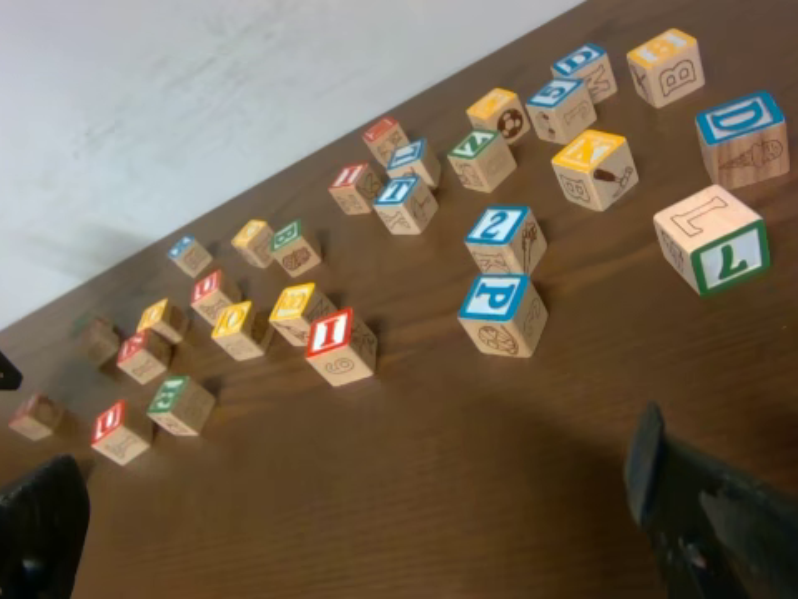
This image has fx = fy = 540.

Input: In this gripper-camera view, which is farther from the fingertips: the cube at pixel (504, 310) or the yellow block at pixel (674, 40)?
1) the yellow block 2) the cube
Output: 1
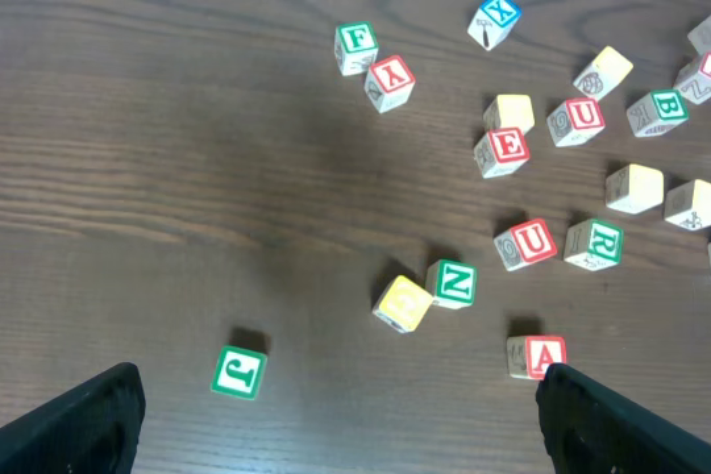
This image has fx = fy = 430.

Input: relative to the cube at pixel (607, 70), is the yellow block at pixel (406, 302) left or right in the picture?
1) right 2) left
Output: 2
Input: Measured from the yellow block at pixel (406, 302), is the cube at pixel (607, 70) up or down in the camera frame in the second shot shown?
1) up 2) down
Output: 1
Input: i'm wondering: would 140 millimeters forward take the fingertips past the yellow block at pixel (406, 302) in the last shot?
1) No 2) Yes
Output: 1
